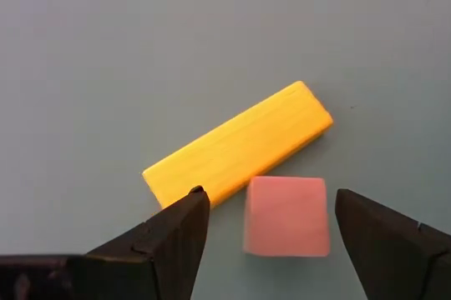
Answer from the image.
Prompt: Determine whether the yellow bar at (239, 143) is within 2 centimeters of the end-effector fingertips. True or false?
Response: false

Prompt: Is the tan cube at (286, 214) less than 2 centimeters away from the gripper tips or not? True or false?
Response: true

